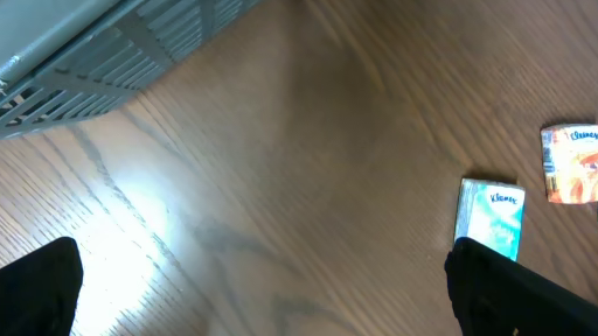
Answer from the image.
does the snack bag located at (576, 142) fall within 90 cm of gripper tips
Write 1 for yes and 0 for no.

1

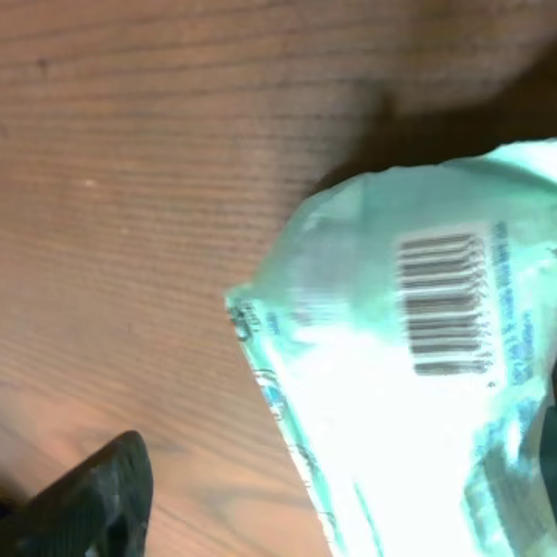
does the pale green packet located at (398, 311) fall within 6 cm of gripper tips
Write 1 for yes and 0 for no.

1

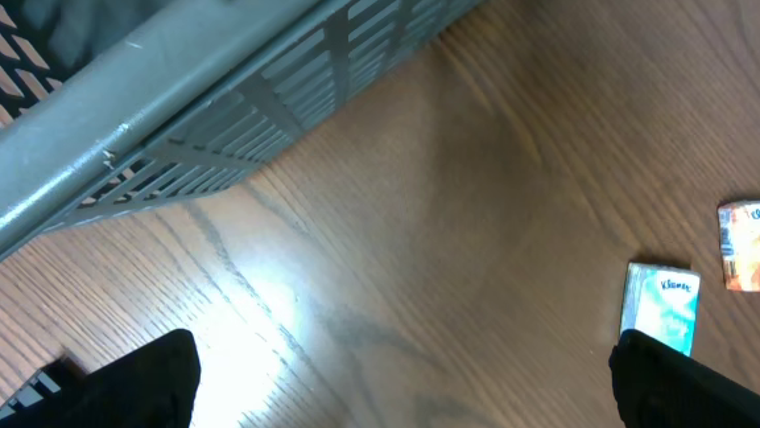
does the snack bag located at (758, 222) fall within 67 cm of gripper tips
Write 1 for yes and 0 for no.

1

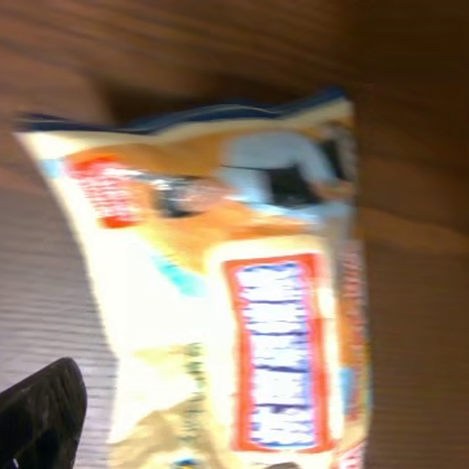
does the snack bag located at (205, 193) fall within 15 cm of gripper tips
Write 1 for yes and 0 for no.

1

